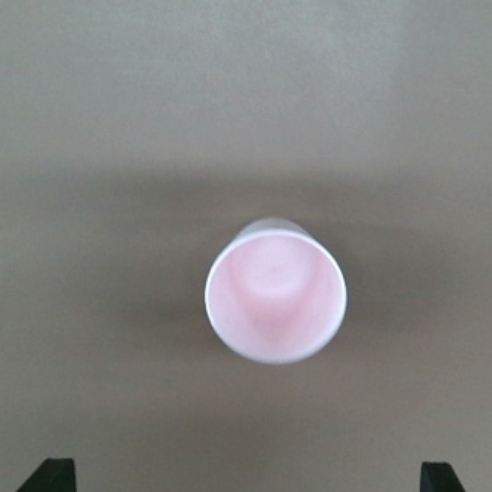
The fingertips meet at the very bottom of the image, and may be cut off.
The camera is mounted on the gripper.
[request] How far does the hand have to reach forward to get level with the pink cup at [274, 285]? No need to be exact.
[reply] 0.23 metres
